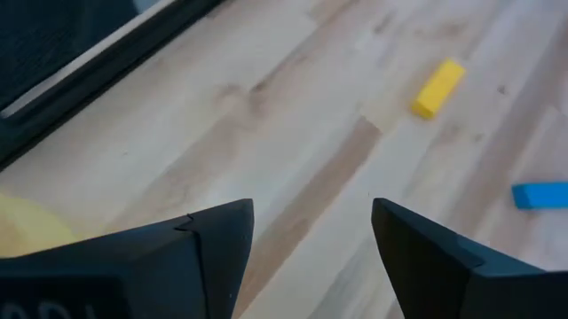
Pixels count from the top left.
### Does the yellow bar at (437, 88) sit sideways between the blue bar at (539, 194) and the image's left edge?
yes

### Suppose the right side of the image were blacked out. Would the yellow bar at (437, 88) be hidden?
yes

